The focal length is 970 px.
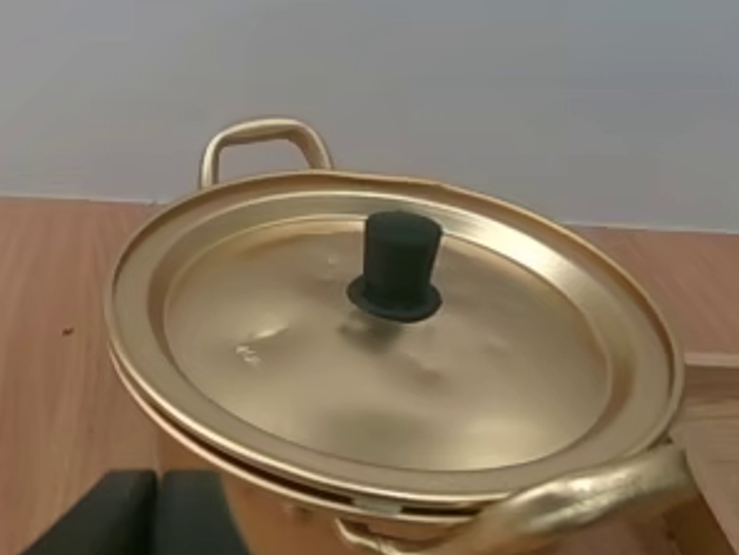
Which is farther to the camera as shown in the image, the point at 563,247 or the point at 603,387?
the point at 563,247

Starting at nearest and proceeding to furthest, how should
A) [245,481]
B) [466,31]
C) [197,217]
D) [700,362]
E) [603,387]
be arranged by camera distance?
[245,481] → [603,387] → [197,217] → [700,362] → [466,31]

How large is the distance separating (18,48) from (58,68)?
0.066 ft

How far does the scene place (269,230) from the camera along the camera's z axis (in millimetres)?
333

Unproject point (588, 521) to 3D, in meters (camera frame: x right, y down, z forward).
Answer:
(0.045, 0.051, 0.207)

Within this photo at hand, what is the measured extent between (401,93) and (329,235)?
158mm

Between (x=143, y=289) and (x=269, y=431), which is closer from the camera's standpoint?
(x=269, y=431)

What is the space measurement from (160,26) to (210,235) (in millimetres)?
162

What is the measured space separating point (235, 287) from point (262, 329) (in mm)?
25

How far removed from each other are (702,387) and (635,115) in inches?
6.49

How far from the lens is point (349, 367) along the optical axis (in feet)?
0.863

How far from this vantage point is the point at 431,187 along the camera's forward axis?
0.362 meters

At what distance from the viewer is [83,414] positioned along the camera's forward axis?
0.341 metres

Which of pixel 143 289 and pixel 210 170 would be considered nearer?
pixel 143 289

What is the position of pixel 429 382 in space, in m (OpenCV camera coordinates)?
(0.015, 0.028, 0.262)

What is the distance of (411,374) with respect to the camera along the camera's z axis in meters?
0.263

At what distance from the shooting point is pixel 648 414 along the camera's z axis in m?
0.266

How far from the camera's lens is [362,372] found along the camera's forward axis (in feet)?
0.858

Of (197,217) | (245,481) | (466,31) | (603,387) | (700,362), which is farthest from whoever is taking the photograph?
(466,31)

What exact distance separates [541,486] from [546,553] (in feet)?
0.285

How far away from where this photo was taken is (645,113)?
496 millimetres

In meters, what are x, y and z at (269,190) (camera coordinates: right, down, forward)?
(-0.036, -0.031, 0.344)

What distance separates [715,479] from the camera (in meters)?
0.325
